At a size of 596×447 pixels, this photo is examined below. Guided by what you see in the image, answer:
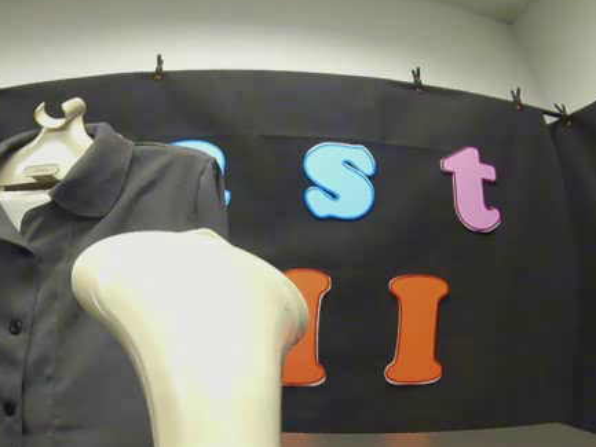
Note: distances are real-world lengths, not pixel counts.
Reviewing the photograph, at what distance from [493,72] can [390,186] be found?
56.22 inches

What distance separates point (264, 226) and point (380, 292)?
360 mm

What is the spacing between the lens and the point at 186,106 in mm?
1302

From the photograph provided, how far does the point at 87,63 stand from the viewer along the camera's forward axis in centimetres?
173.8

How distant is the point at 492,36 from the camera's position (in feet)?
7.34

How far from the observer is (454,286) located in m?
1.19

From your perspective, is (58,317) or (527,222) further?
(527,222)

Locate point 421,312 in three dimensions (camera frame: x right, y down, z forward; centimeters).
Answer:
(33.6, 25.8, 115.5)

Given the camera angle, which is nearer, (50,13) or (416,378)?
(416,378)

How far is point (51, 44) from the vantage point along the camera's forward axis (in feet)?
5.79

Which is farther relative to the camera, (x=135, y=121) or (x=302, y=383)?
(x=135, y=121)

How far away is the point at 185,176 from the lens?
51.1 centimetres

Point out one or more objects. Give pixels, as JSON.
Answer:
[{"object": "pale mannequin-style hanger", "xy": [51, 149]}]

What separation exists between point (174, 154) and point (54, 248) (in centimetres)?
19.0

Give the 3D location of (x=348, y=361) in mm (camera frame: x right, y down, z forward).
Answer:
(138, 394, 1096)

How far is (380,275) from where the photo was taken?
1174 mm

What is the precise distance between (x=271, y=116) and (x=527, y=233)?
2.802 feet

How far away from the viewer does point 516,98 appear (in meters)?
1.47
